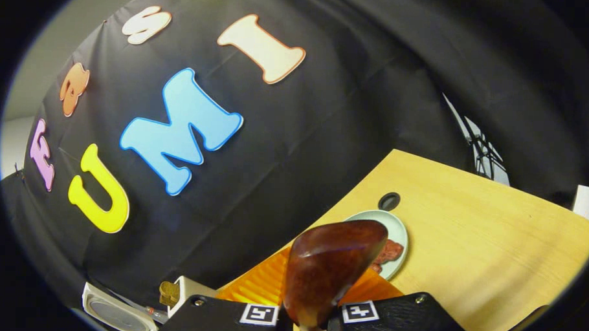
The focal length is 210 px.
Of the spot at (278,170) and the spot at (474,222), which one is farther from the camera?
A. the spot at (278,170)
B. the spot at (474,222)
A.
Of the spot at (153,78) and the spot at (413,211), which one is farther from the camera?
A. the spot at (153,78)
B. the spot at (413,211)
A.
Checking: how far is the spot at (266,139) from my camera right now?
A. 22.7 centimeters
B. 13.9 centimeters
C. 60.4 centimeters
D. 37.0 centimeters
C.
